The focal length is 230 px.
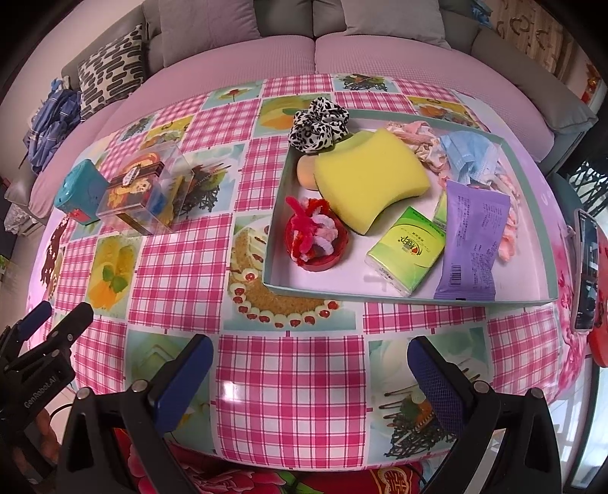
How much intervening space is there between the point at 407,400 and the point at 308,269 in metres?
0.139

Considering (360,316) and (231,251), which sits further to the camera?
(231,251)

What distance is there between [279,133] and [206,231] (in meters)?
0.166

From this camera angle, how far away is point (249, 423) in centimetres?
15.8

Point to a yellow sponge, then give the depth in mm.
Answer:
(371, 179), 185 mm

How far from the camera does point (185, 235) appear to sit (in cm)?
23.4

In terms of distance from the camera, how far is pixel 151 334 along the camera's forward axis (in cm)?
19.4

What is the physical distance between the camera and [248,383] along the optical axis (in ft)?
0.563

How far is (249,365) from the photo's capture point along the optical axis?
178 mm

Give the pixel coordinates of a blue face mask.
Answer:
[471, 156]

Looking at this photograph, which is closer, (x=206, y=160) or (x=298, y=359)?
(x=298, y=359)

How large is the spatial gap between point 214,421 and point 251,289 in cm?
12.7

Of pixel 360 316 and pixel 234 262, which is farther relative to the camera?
pixel 234 262

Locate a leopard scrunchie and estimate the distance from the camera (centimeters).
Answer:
(317, 124), 20.9 centimeters

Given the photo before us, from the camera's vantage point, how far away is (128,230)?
0.751ft

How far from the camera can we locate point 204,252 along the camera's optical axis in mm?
223

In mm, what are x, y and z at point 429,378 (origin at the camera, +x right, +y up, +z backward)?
(50, -46, -80)

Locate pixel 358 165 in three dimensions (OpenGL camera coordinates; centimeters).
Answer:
(4.4, 8.9, -18.5)

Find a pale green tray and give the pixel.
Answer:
(526, 272)

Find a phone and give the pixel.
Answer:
(587, 270)

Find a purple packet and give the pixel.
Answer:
(471, 243)

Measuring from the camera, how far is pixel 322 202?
0.183m

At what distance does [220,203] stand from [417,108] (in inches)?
12.98
